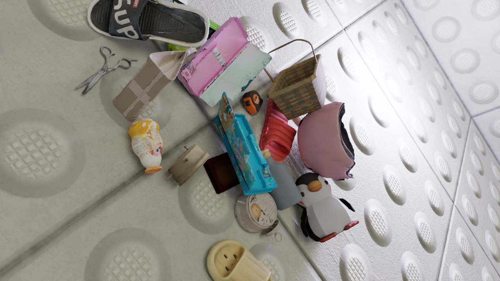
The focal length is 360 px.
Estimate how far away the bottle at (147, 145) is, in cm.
74.1
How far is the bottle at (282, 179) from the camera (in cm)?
95.0
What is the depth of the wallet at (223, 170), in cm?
88.9
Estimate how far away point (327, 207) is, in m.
0.93
